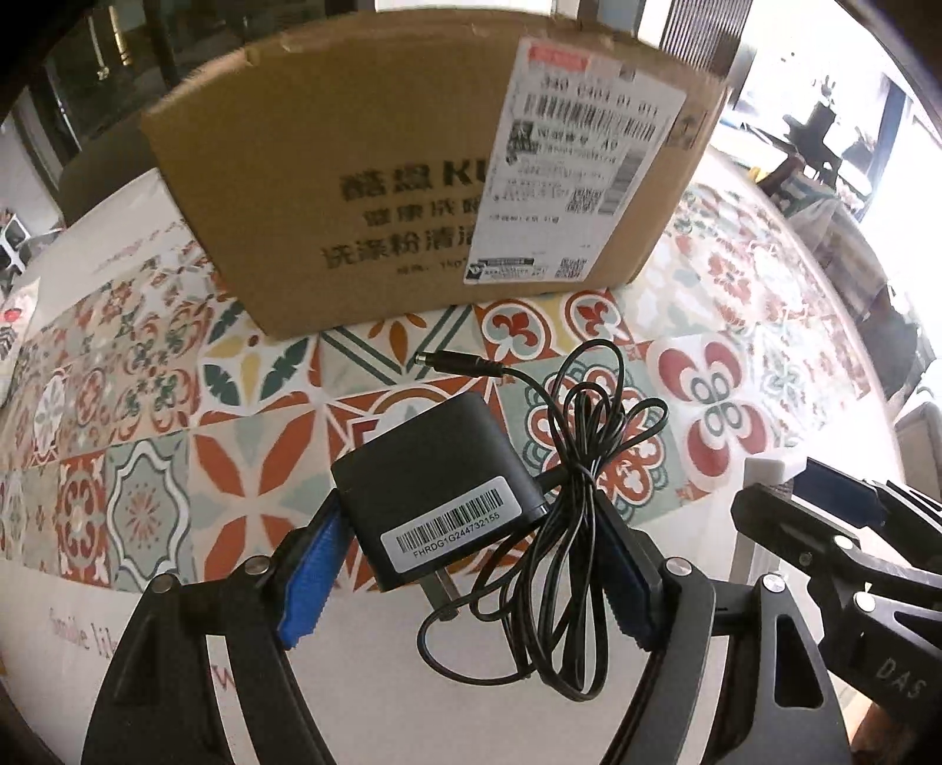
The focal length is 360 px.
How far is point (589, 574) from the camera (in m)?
0.09
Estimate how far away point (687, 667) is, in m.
0.04
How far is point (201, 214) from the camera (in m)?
0.10
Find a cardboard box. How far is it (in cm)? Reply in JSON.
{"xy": [325, 158], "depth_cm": 9.8}
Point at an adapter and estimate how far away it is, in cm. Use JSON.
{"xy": [443, 484], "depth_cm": 9.5}
